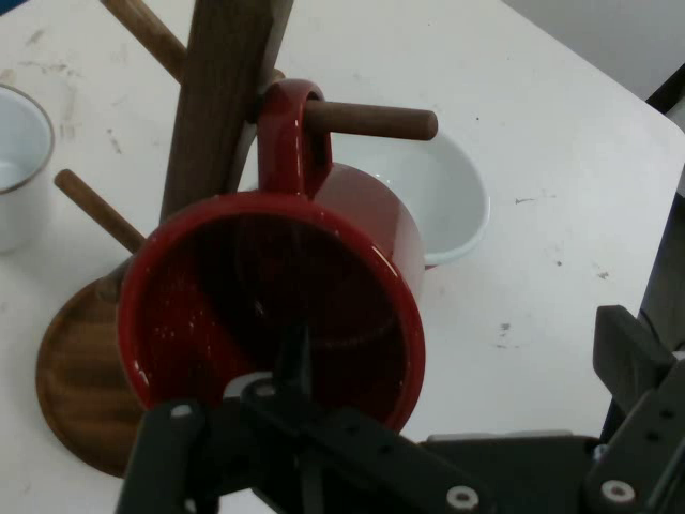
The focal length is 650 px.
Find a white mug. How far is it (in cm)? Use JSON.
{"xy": [27, 134], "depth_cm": 42.2}
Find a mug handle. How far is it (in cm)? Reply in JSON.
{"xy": [295, 161], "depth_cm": 19.4}
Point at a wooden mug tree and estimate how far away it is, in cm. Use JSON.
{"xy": [225, 70], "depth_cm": 19.0}
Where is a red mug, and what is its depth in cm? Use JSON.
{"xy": [319, 246], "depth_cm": 23.2}
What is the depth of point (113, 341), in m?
0.419
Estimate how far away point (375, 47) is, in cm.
66.0
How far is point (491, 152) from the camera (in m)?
0.646
